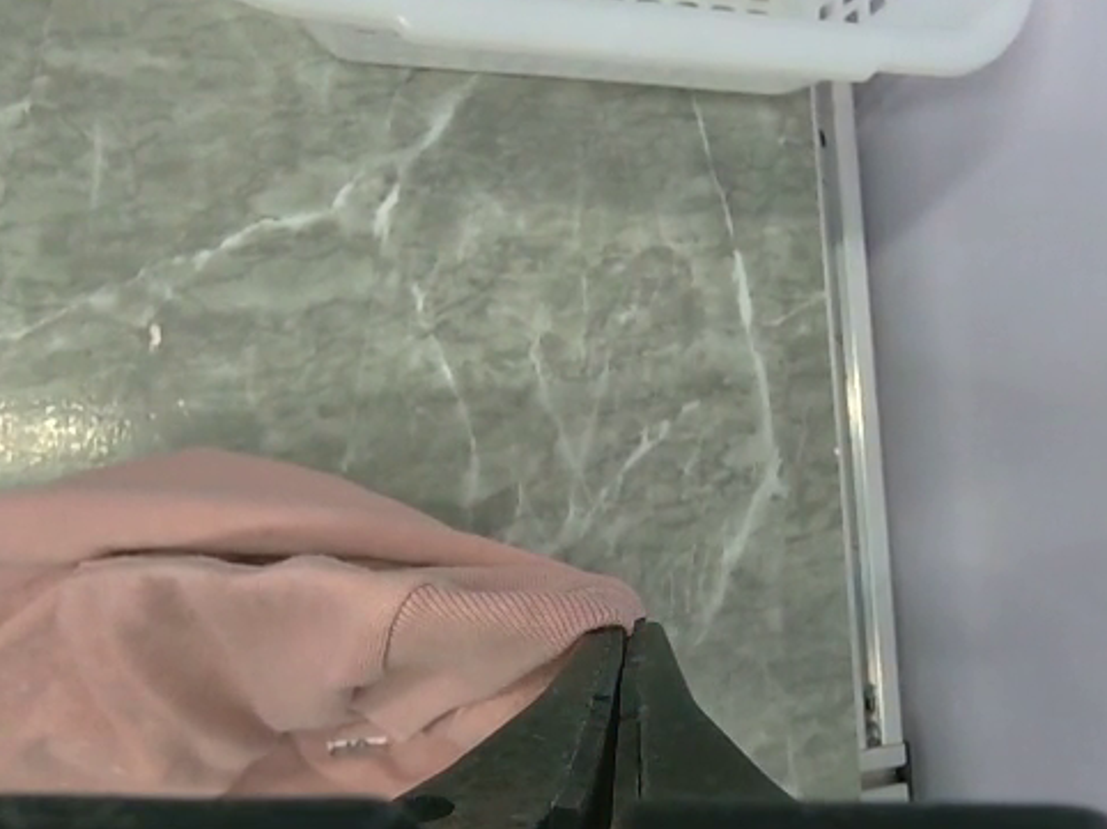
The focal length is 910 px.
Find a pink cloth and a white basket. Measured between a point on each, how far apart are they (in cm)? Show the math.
Pink cloth: pixel (198, 621), depth ≈ 20.7 cm
White basket: pixel (775, 40), depth ≈ 26.5 cm
Gap across the image ≈ 21.8 cm
Depth gap = 26.5 − 20.7 = 5.8 cm
Distance = √(gap across the image² + depth gap²) = √(21.8² + 5.8²) = 22.6 cm
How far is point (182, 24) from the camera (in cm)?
31.4
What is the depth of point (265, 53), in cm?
32.1
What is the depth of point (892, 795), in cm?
40.9
